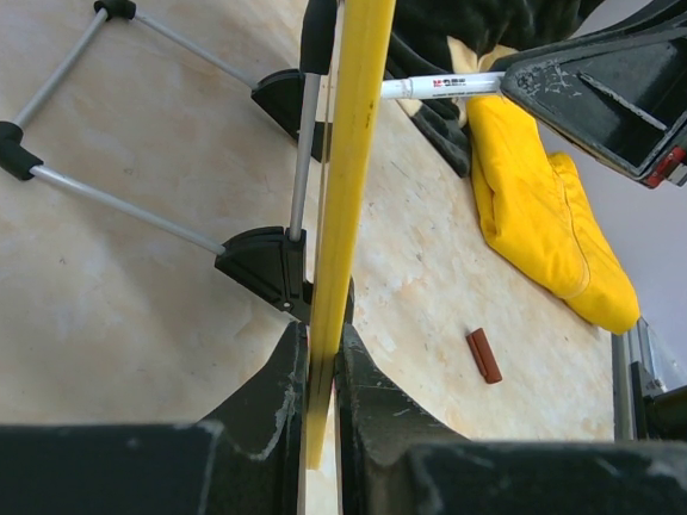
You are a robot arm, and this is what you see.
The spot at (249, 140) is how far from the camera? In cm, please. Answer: 32.2 centimeters
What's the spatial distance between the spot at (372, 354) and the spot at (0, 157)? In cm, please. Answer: 20.6 centimeters
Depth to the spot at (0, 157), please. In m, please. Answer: 0.191 meters
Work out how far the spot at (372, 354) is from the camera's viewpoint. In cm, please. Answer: 29.8 centimeters
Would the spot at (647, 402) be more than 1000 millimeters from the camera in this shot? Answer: no
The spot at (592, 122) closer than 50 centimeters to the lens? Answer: yes
